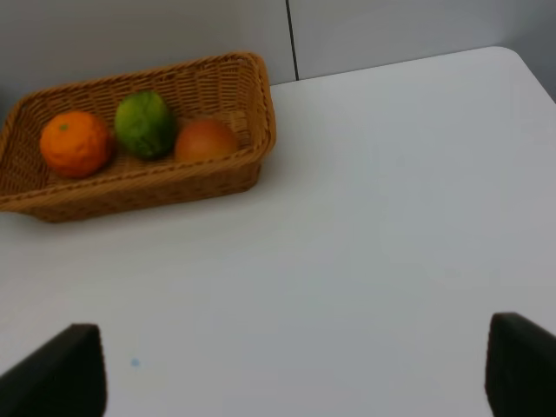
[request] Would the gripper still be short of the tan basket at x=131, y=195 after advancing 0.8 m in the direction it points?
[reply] no
